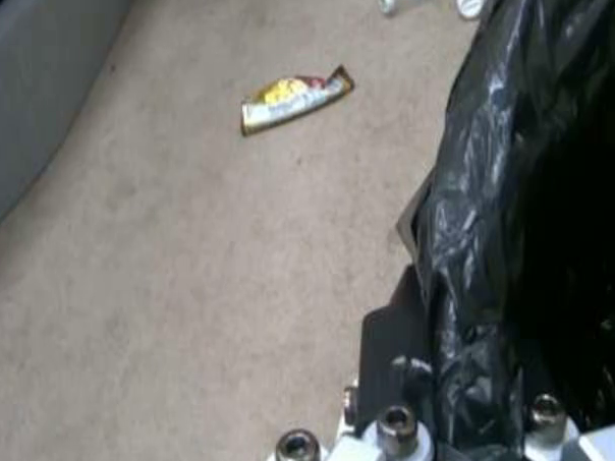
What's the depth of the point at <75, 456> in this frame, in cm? About 59.7 cm
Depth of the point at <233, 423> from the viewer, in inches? About 22.3 in
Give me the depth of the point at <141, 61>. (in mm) About 1175 mm
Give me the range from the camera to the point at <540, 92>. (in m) About 0.113 m
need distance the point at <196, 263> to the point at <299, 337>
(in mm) About 206 mm
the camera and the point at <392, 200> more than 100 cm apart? No
